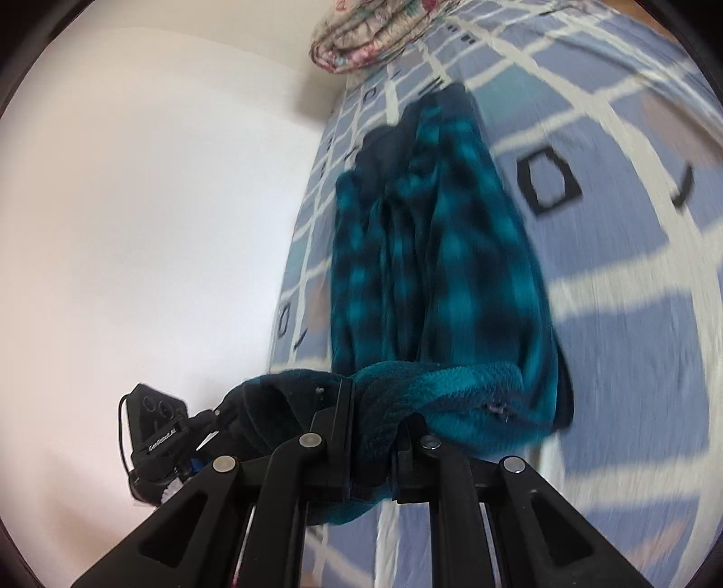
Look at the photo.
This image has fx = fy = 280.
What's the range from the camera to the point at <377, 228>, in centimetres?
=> 34.6 cm
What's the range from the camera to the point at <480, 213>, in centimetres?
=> 22.0 cm
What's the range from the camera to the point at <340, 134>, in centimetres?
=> 75.5 cm
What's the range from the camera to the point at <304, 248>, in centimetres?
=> 66.0 cm
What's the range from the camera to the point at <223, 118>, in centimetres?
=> 72.7 cm
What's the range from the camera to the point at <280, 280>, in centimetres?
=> 76.4 cm
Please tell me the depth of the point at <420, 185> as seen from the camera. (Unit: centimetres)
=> 27.5 cm
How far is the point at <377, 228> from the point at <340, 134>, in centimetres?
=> 62.5 cm
